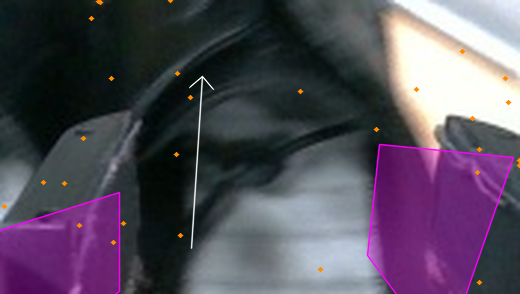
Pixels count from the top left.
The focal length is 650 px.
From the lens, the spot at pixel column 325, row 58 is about 18.3 cm away.
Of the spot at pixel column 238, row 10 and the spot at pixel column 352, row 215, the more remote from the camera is the spot at pixel column 352, row 215.
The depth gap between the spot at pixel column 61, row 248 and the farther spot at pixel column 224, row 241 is 15.2 cm.
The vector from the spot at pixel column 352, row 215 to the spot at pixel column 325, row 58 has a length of 6.8 cm.
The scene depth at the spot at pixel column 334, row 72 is 18.3 cm.
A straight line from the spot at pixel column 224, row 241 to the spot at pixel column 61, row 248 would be 15.4 cm long.
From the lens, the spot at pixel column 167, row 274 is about 20.3 cm away.
